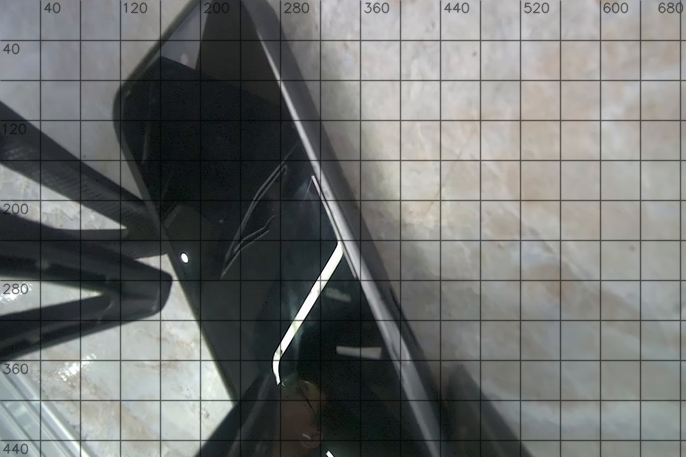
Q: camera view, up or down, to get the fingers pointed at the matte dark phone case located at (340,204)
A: Up.
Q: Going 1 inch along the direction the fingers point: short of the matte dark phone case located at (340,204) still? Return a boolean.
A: False
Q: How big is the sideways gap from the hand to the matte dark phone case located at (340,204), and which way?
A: Left by 0.2 inches.
